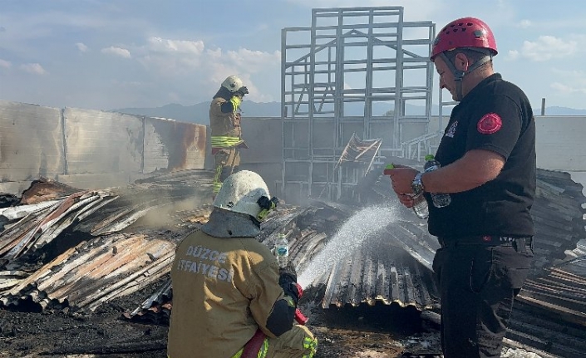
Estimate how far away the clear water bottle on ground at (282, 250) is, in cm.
278.9
